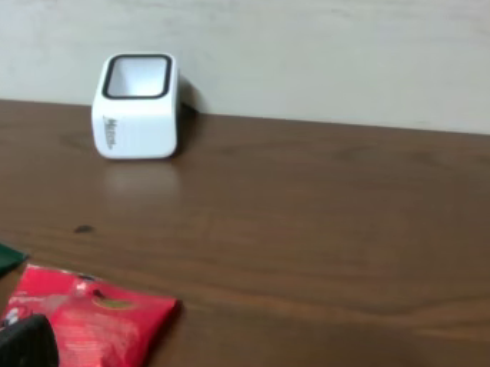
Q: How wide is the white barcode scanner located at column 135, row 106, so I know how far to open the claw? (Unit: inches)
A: 3 inches or so.
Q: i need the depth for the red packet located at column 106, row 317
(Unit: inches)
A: Looks like 11 inches.
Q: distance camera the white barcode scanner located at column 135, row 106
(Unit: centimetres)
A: 48 centimetres from the camera.
